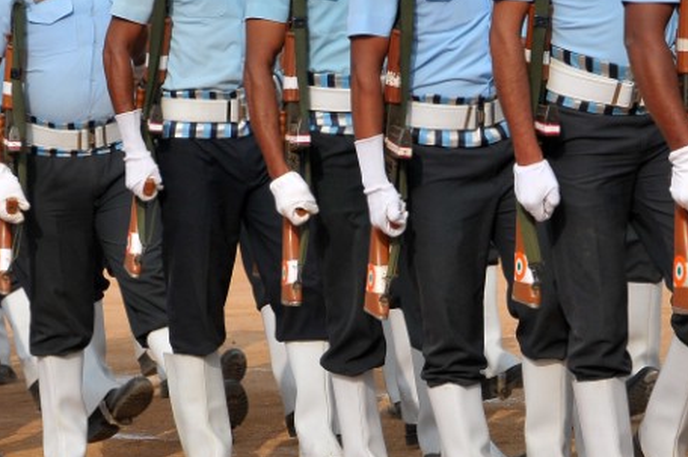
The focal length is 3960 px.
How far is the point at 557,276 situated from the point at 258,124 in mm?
2010

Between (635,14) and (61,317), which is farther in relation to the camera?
(61,317)

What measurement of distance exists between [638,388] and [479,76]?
15.9 feet

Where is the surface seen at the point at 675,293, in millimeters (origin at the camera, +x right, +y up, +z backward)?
(1082, -212, -12955)

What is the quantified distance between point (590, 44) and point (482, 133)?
0.78 metres

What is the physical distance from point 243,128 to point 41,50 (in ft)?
4.42

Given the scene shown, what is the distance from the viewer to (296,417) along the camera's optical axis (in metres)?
17.1

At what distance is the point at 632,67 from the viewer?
12930mm

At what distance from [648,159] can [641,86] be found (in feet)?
3.42

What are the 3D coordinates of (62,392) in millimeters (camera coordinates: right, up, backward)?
(-1254, -733, -17650)

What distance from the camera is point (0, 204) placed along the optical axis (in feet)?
57.1

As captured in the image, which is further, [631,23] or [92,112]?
[92,112]

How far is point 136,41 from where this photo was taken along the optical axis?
1696 cm

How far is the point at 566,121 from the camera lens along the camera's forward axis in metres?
13.9

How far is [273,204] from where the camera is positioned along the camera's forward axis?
16.7 meters

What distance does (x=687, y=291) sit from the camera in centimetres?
1290

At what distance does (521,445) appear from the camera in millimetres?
18613

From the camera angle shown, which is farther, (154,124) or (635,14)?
(154,124)

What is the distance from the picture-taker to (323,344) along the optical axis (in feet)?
55.7

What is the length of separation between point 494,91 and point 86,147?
341 centimetres

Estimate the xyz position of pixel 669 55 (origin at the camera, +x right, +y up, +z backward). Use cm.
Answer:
(105, 56, -1279)
